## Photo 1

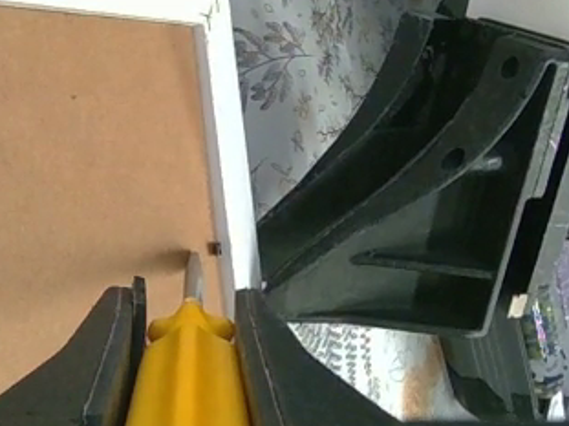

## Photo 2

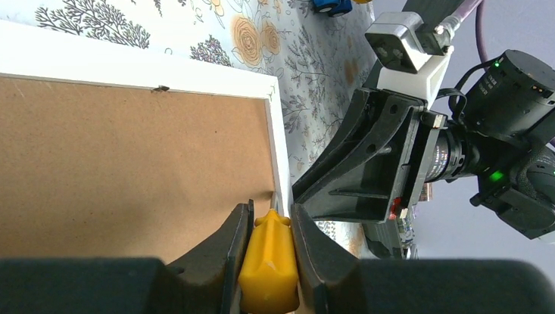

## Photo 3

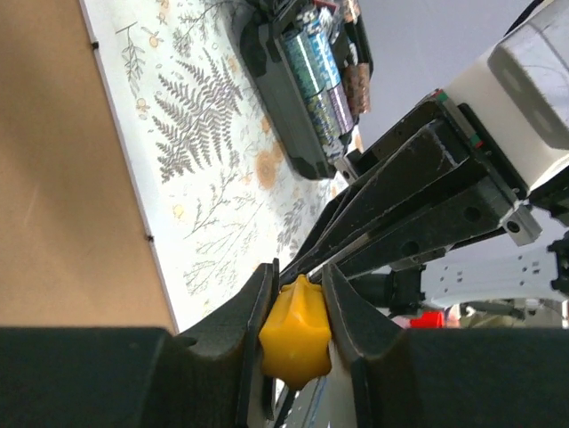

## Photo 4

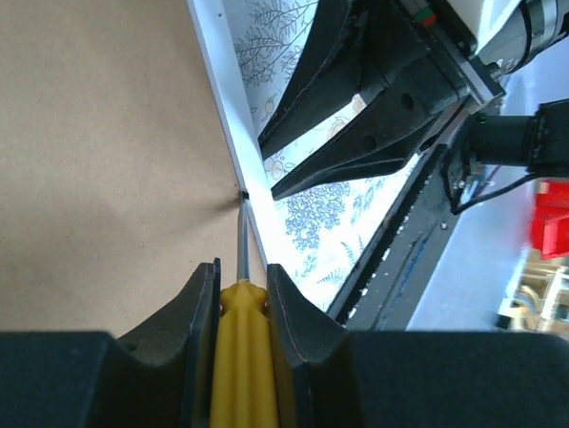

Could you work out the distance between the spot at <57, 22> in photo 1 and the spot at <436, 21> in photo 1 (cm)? 14.7 cm
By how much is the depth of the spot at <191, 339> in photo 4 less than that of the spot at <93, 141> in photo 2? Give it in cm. 5.4 cm
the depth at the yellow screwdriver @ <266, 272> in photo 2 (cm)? 8.9 cm
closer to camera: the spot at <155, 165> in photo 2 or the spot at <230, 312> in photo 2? the spot at <230, 312> in photo 2
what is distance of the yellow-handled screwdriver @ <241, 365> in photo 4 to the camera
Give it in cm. 8.8 cm
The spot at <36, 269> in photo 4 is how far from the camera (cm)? 14.8 cm
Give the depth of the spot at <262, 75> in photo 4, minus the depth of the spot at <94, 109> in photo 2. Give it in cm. 12.5 cm
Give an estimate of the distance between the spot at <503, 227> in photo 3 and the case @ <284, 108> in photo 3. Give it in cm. 32.4 cm
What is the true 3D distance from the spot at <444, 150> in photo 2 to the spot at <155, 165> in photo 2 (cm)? 22.8 cm
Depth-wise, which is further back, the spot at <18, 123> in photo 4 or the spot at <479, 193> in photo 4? the spot at <479, 193> in photo 4
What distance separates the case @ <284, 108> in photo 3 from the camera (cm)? 45.2 cm
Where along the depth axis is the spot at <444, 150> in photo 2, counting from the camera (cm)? 27.0 cm
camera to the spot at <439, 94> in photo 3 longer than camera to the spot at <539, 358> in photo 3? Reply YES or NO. YES
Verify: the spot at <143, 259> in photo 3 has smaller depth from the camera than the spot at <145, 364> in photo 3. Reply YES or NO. NO
